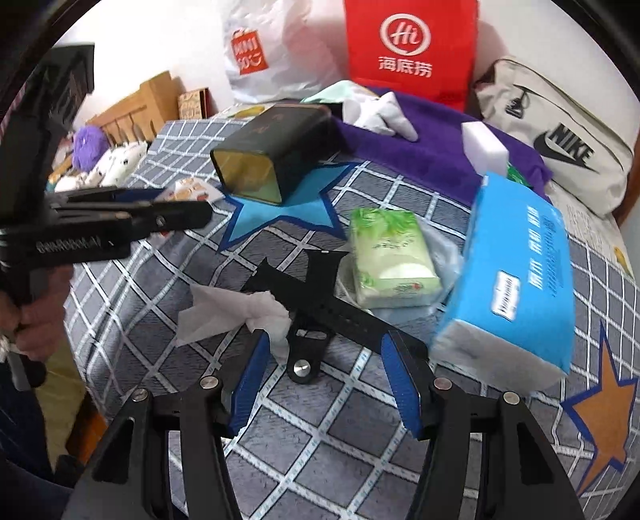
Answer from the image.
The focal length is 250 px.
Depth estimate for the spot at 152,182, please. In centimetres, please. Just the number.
29.2
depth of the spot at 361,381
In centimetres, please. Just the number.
13.9
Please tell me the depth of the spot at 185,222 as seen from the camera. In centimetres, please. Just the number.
12.7
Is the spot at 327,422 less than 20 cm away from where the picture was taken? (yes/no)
Yes.
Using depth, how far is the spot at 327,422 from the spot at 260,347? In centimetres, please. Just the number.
7.0
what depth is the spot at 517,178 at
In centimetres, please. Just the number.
22.7
